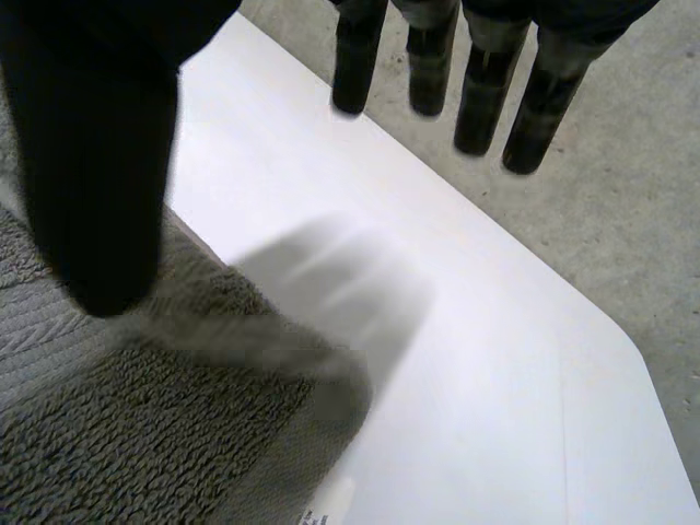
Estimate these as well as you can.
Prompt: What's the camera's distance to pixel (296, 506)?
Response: Measured from the camera, pixel (296, 506) is 13.8 centimeters away.

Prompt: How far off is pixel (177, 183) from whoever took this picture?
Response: Along the camera's viewing axis, pixel (177, 183) is 23.2 centimeters out.

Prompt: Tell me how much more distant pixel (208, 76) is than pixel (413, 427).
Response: The distance from the camera to pixel (208, 76) minus the distance to pixel (413, 427) comes out to 17.4 centimeters.

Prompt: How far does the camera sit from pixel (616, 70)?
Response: Relative to the camera, pixel (616, 70) sits at a depth of 44.7 centimeters.

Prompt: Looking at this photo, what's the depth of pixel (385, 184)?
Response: The camera sees pixel (385, 184) at a depth of 41.1 centimeters.

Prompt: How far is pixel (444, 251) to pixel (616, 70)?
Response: Pixel (444, 251) and pixel (616, 70) are 28.7 centimeters apart.

